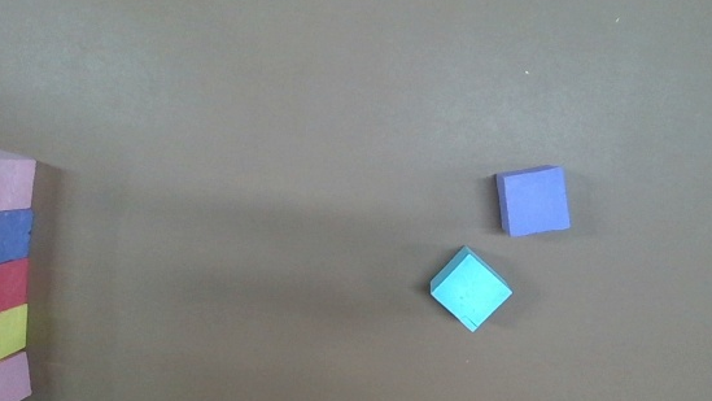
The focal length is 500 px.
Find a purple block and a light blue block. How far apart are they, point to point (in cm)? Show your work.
Purple block: at (532, 195), depth ~ 49.3 cm
Light blue block: at (466, 287), depth ~ 51.8 cm
Difference across the image ~ 11.1 cm
Depth difference = 51.8 - 49.3 = 2.5 cm
Distance = sqrt(difference across the image**2 + depth difference**2) = sqrt(11.1**2 + 2.5**2) = 11.4 cm
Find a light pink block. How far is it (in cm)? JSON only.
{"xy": [1, 380], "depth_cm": 59.0}
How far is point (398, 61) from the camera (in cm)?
53.3
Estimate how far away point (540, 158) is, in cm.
54.2
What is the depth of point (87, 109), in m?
0.564
